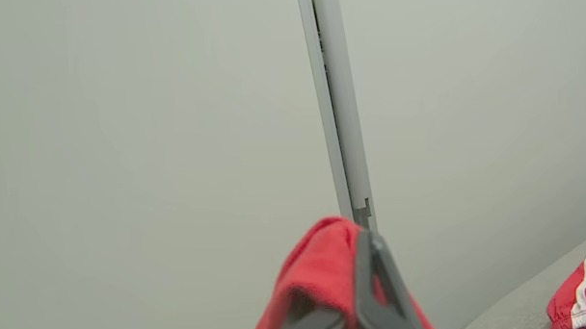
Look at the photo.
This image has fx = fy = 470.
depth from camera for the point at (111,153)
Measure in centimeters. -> The camera is 60.7 cm from the point at (111,153).
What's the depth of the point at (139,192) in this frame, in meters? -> Its depth is about 0.623 m.
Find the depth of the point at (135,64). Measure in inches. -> Looks like 24.5 in.
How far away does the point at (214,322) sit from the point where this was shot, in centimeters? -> The point at (214,322) sits about 67.4 cm away.
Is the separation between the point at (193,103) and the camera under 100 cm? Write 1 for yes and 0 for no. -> 1
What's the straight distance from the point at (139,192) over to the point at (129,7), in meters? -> I get 0.225 m.
